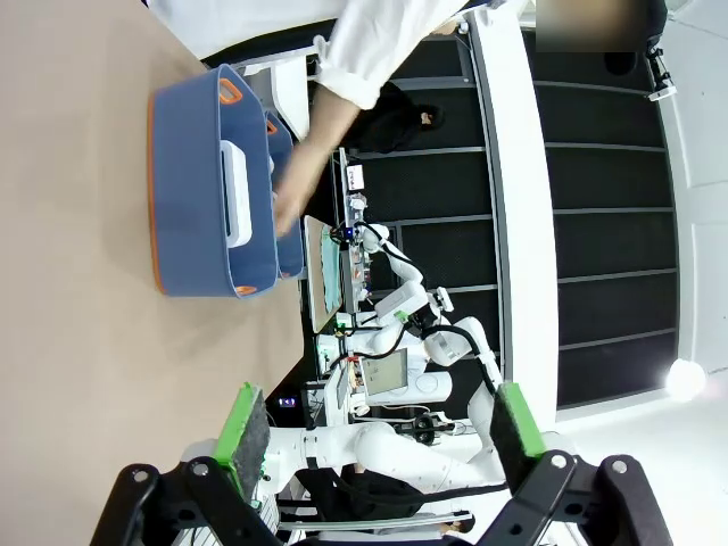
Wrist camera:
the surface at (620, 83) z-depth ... 3.8 m.
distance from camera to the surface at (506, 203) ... 4.3 m.
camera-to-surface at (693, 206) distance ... 3.5 m.
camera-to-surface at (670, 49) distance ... 3.2 m.
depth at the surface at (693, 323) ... 3.7 m.
